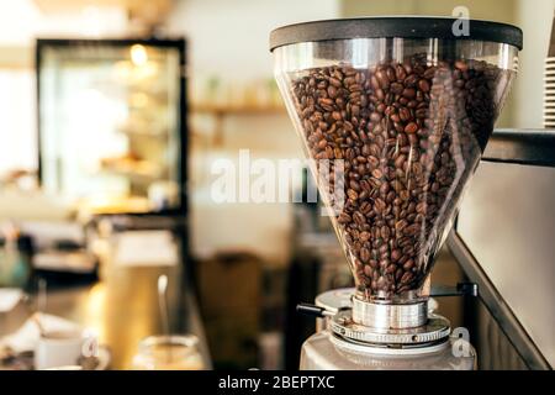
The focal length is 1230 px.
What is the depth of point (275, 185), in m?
1.092
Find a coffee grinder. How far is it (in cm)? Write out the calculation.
Location: (391, 167)
Endpoints: (379, 367), (401, 19)
Size in pixels = √((401 - 379)² + (367 - 19)²) = 349 px
True size ≈ 27.9 cm
Depth = focal length · true size / size in pixels = 1230 · 27.9 / 349 = 98.3 cm
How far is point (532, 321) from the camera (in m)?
1.122
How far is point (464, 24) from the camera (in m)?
0.967
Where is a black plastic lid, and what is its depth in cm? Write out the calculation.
Location: (394, 31)
Endpoints: (270, 33), (519, 29)
Size in pixels = √((519 - 270)² + (33 - 29)²) = 249 px
True size ≈ 19.6 cm
Depth = focal length · true size / size in pixels = 1230 · 19.6 / 249 = 96.8 cm
